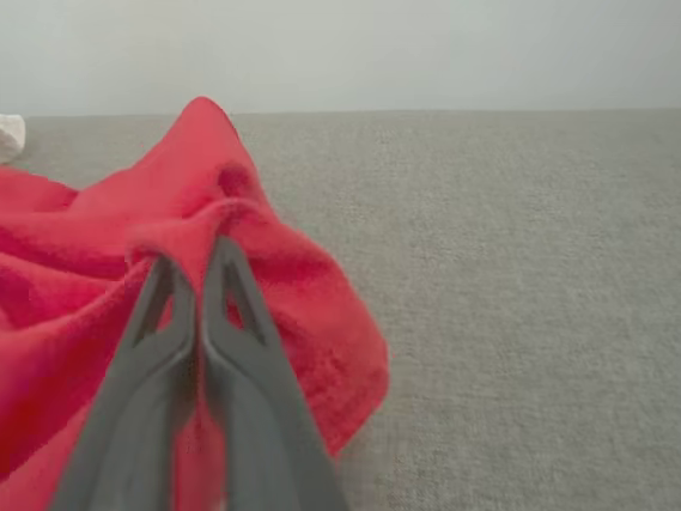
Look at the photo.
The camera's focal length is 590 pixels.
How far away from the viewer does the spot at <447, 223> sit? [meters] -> 0.292 m
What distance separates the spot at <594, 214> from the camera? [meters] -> 0.301 m
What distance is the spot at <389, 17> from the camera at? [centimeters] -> 53.7 cm
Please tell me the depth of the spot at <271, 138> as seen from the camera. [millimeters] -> 373 mm
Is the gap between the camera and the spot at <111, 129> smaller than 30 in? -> yes
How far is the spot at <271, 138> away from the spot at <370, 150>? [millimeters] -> 65 mm
